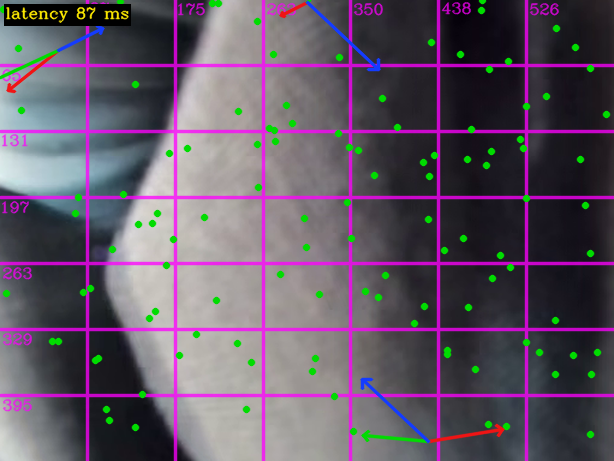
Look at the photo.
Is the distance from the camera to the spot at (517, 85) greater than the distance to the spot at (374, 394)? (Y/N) Y
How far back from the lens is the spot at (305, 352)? 42 mm
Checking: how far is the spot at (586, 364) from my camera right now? 44 mm
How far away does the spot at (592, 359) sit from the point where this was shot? 44 mm
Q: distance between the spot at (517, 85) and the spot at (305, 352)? 53 mm
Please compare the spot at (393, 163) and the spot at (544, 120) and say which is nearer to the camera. the spot at (393, 163)
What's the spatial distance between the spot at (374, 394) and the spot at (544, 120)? 51 mm
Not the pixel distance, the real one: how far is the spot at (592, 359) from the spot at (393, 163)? 33 mm
